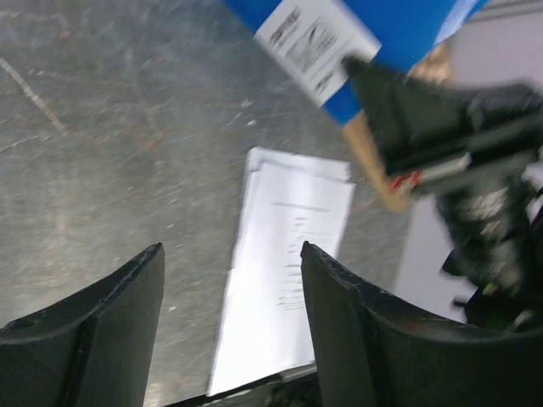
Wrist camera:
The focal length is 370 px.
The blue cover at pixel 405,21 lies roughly 19.4 cm from the fingertips.
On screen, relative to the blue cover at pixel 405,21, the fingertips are lower.
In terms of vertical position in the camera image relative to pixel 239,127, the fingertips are further down.
